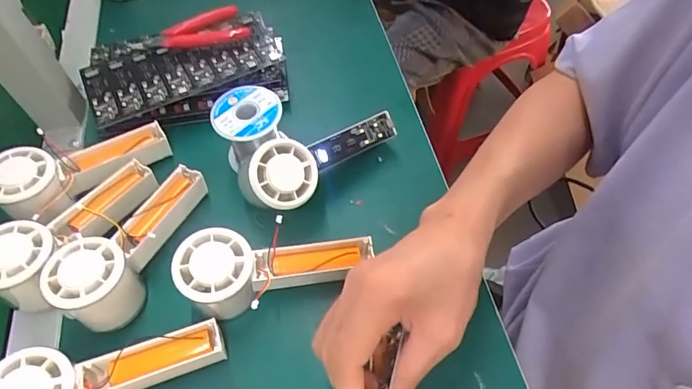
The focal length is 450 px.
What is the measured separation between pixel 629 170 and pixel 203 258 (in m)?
0.30

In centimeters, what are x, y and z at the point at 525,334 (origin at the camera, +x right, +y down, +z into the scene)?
(16.0, 12.5, 40.4)

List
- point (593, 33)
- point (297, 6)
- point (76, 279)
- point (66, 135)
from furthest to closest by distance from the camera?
point (297, 6) → point (66, 135) → point (593, 33) → point (76, 279)

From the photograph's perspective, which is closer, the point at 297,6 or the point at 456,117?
the point at 297,6

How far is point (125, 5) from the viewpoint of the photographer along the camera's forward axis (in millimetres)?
607

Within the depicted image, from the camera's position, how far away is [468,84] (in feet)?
3.33

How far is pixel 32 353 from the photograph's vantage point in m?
0.30

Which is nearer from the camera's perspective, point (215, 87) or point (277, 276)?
point (277, 276)

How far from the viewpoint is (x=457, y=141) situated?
3.970 feet

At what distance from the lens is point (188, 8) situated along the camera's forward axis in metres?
0.66

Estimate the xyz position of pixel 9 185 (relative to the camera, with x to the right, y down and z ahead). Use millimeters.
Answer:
(-278, -7, 375)

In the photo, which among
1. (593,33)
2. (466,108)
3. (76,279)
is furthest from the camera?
(466,108)

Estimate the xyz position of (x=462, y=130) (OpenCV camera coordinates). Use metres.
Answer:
(0.303, -0.166, 1.184)

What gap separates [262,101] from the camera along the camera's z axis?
1.354ft

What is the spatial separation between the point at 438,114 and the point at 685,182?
33.14 inches

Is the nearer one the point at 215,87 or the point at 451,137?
the point at 215,87

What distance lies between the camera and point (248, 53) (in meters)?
0.49

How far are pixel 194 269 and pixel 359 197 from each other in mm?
171

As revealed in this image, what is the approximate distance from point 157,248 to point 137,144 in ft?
0.37

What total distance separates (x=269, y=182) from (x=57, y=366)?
0.625 feet

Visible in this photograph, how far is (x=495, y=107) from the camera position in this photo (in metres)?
1.19

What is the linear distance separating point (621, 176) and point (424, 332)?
6.87 inches

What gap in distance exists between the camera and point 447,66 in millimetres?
881
